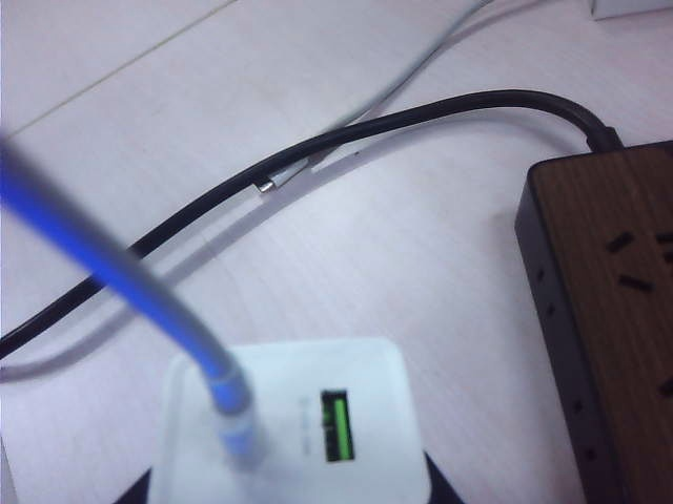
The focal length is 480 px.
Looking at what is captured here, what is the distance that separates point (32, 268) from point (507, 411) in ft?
0.713

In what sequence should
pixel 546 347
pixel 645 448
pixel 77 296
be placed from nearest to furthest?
pixel 645 448 < pixel 546 347 < pixel 77 296

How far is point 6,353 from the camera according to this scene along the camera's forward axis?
0.192 metres

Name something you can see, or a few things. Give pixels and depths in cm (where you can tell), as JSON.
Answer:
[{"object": "charger", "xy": [294, 420], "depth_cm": 8.0}, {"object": "black cord", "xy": [368, 126]}]

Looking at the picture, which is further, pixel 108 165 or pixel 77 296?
pixel 108 165

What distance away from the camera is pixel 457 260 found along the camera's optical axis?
0.606 ft

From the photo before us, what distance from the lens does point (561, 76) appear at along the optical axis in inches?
8.72

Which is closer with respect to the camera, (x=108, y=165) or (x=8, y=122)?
(x=108, y=165)

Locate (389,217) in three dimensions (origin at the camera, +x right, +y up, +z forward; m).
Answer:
(0.020, 0.014, 0.201)

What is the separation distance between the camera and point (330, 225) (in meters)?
0.205

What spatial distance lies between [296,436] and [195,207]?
148mm

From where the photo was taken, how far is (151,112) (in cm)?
26.9

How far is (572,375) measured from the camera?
14.0 cm

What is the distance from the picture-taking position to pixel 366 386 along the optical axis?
0.277ft

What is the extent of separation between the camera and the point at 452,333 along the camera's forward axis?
6.72 inches

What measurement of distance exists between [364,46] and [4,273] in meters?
0.215

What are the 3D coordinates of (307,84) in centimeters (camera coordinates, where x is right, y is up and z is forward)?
(-1.9, 8.9, 25.5)

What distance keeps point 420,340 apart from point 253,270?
0.076m
